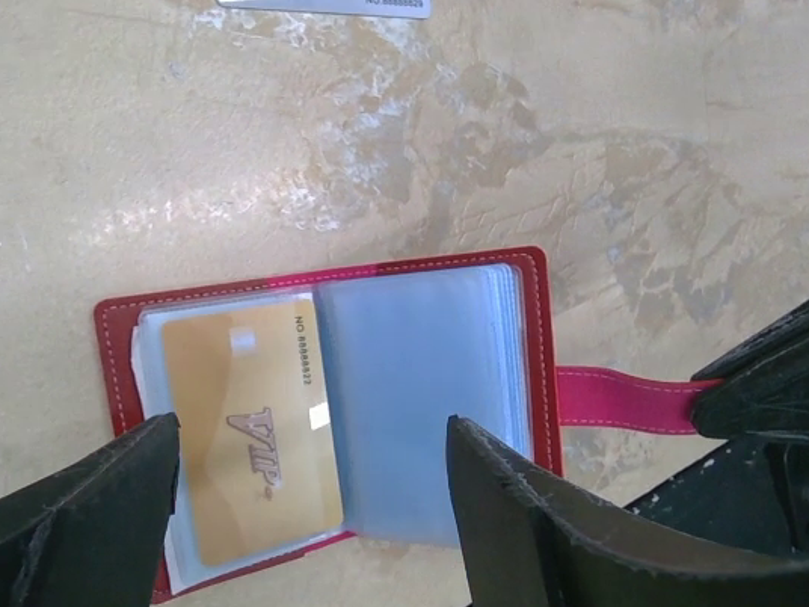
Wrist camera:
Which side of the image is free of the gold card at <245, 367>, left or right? right
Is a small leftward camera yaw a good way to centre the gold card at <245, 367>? yes
